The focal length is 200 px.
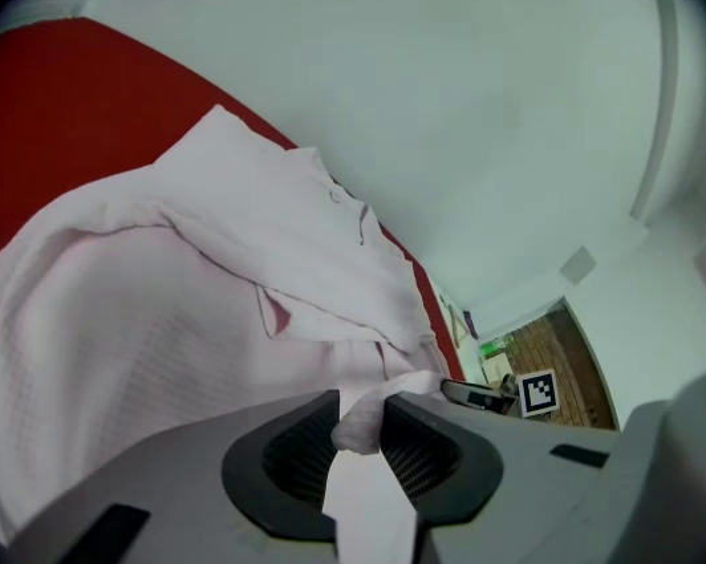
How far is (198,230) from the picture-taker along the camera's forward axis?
11.1 centimetres

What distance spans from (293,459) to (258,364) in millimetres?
66

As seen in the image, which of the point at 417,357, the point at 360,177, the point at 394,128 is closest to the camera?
the point at 417,357

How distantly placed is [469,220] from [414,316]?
457 millimetres

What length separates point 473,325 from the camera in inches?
41.91

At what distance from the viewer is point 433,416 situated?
0.063m

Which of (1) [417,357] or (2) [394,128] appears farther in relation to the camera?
(2) [394,128]

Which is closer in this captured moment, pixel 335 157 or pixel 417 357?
pixel 417 357

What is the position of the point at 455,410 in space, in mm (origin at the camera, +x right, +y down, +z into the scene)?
(41, 51, 65)

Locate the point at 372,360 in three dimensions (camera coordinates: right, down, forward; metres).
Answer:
(0.020, 0.083, 0.201)

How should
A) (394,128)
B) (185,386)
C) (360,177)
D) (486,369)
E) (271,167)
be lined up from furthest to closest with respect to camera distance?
1. (486,369)
2. (360,177)
3. (394,128)
4. (271,167)
5. (185,386)

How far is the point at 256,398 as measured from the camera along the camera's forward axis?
9.4 centimetres

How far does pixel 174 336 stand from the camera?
0.264ft

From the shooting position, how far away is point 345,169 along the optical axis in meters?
0.427

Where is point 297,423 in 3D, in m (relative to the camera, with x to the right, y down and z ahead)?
(-0.021, 0.052, 0.062)

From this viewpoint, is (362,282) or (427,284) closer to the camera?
(362,282)

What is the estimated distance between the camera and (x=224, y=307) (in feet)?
0.366

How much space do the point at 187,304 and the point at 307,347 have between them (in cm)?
8.5

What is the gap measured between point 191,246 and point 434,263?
0.752m

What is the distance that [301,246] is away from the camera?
0.191 meters

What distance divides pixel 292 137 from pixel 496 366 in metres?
1.093

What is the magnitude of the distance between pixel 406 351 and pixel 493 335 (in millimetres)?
1252

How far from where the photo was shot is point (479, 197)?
51.7 cm
